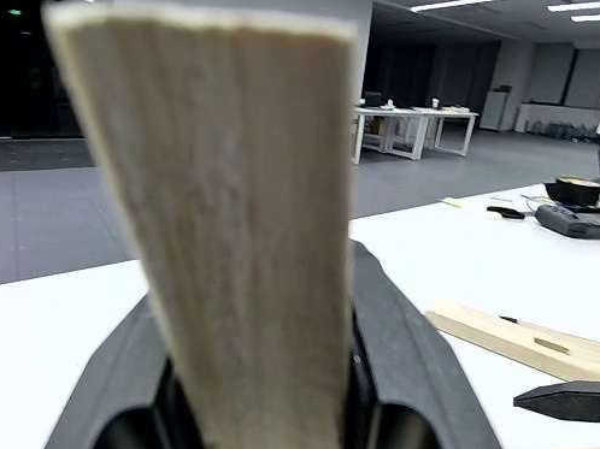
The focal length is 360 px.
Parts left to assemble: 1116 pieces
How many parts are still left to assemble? 1116 pieces
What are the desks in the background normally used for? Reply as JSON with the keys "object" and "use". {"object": "desk", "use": "working at and putting things on"}
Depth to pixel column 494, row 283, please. 507 mm
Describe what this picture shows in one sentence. A blurry piece of pale wood is held up close to the camera above a white surface with more wooden parts on it, in a large, mostly empty office-like room.
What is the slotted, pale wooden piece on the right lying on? A white tabletop
